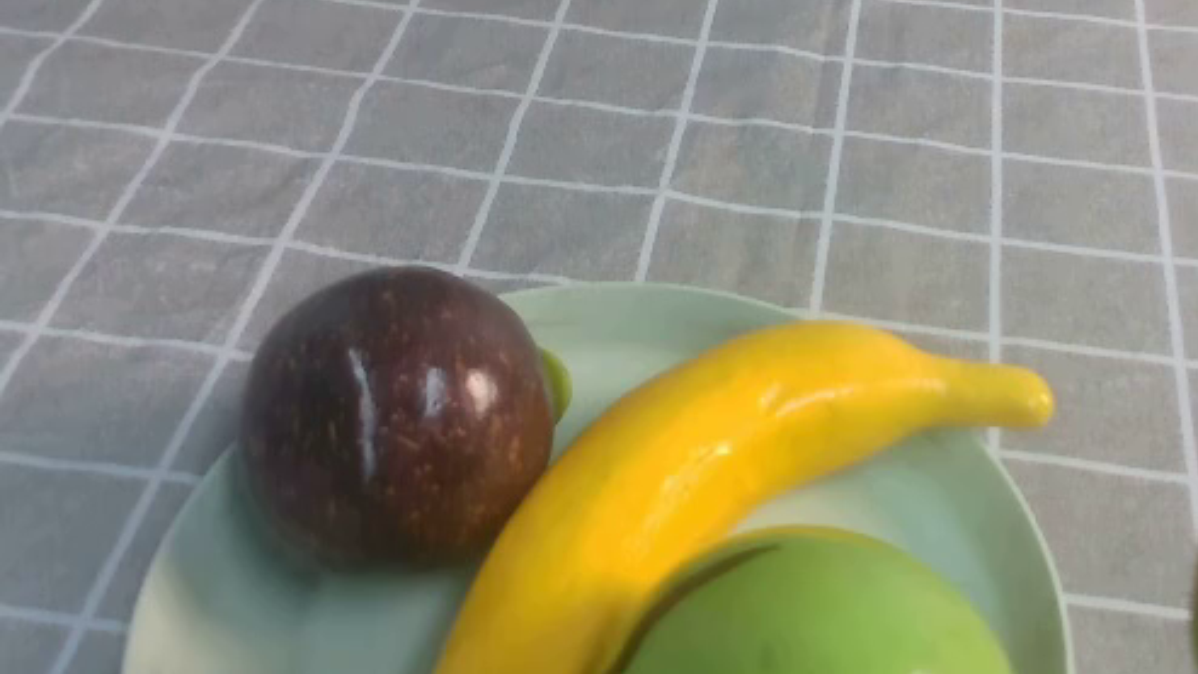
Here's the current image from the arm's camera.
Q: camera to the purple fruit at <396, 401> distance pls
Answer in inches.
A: Somewhere near 12 in.
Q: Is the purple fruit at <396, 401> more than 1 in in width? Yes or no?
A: yes
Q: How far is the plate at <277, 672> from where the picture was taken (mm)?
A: Depth: 312 mm.
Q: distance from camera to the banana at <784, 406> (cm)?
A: Roughly 33 cm.
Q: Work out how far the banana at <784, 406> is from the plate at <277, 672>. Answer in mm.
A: approx 122 mm
